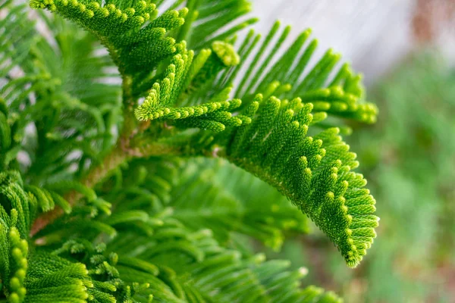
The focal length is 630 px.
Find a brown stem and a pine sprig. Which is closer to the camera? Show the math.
Brown stem: pixel (86, 182), depth ~ 55.2 cm
Pine sprig: pixel (305, 170), depth ~ 44.0 cm
Depths: 44.0 < 55.2
Closer to the camera: pine sprig
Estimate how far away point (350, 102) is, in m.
0.54
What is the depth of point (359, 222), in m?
0.43
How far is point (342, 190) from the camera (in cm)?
43.3
